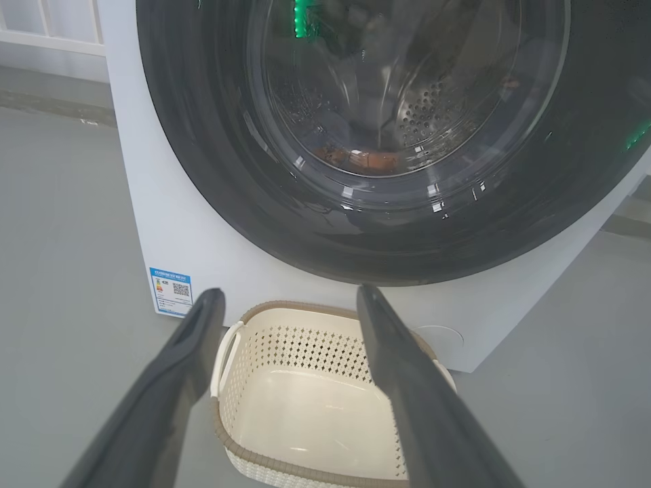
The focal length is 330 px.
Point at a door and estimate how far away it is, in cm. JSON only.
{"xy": [205, 136], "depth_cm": 33.8}
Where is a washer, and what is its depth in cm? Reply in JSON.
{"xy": [191, 223], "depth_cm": 43.5}
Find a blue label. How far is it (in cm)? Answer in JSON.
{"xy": [171, 291], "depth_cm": 52.3}
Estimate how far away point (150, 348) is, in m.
0.526
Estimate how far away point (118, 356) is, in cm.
50.9
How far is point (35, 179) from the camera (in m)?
0.815
